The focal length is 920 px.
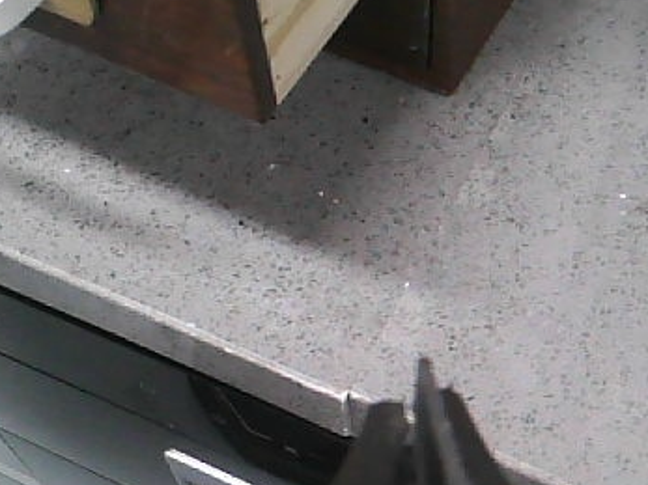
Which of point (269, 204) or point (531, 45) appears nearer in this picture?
point (269, 204)

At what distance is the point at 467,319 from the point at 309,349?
2.72 inches

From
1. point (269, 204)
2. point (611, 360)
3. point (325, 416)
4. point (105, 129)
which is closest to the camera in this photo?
point (611, 360)

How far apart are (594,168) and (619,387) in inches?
4.54

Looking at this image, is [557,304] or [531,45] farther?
[531,45]

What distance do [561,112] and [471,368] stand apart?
153 millimetres

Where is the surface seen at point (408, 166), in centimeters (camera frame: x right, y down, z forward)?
(4.1, -3.7, 44.2)

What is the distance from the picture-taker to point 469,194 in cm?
43.1

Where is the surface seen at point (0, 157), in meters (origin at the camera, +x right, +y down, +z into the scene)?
(-0.156, -0.042, 0.463)

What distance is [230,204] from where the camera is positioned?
43.8cm

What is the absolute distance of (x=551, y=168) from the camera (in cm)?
43.7

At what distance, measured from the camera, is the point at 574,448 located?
0.358 meters

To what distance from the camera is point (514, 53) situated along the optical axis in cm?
48.2

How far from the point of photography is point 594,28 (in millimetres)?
490

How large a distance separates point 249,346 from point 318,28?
0.143 metres

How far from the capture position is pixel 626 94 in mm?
462

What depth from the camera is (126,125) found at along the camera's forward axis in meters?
0.469

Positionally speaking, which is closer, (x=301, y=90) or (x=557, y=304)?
(x=557, y=304)

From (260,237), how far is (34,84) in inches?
6.15

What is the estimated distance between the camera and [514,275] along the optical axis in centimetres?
40.4

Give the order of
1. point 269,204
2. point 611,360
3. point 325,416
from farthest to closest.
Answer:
1. point 269,204
2. point 325,416
3. point 611,360

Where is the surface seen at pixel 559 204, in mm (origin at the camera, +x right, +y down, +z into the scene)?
(111, -18, 425)

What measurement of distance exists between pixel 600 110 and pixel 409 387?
7.15 inches
